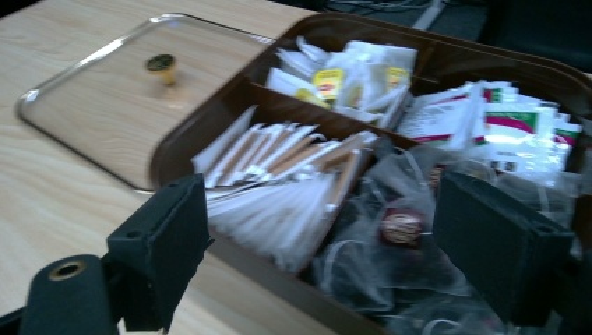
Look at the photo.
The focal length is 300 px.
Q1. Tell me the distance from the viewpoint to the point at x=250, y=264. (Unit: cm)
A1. It's 17.0 cm away.

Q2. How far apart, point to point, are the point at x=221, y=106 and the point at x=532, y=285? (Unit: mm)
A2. Around 219 mm, point to point.

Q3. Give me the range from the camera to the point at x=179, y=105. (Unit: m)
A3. 0.326 m or so.

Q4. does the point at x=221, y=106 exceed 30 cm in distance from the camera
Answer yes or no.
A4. no

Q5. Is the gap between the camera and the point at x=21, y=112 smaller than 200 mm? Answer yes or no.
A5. no

